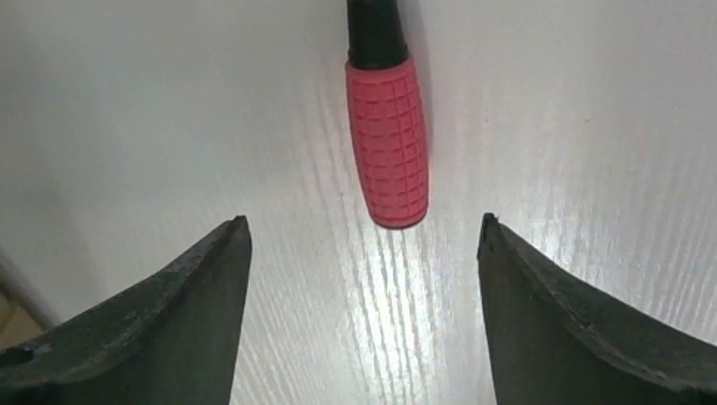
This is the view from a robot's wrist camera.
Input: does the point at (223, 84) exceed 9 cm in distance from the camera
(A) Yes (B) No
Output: (A)
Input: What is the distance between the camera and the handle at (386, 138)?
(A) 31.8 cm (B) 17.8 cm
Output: (B)
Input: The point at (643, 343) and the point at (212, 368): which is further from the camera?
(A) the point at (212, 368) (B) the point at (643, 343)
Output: (A)
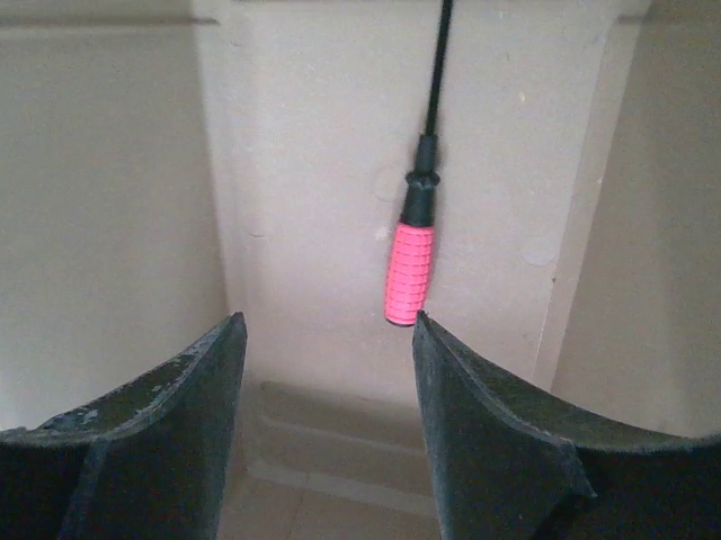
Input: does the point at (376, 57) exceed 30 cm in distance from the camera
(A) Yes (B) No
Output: (B)
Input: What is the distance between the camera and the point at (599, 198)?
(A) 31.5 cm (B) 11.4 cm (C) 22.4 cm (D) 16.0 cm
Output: (C)
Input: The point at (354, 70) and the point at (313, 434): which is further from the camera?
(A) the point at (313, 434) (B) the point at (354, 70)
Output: (A)
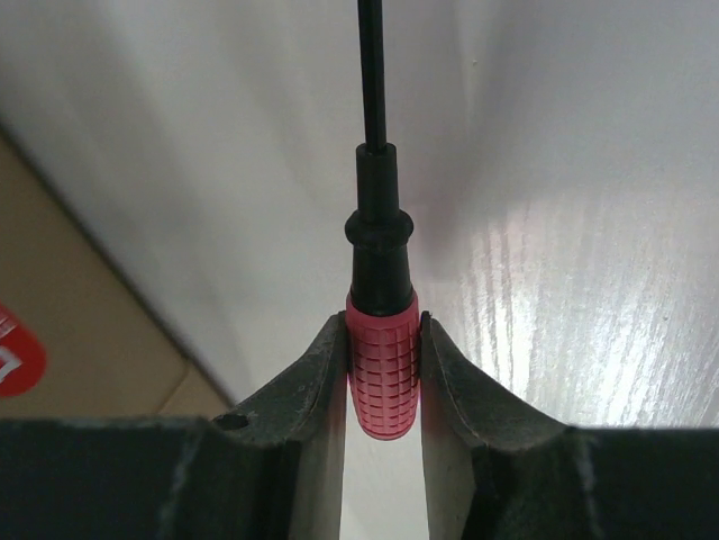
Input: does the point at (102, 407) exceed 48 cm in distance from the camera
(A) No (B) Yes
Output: (A)
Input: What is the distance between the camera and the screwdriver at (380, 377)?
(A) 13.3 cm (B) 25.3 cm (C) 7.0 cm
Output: (A)
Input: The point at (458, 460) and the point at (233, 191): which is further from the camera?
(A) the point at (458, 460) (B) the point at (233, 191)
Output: (B)
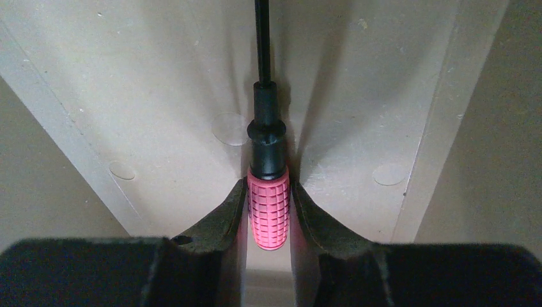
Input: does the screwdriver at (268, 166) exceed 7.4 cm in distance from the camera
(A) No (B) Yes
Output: (B)
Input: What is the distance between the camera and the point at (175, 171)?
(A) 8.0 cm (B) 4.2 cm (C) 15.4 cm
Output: (C)
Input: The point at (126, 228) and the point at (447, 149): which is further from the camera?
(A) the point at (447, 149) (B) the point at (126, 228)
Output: (B)
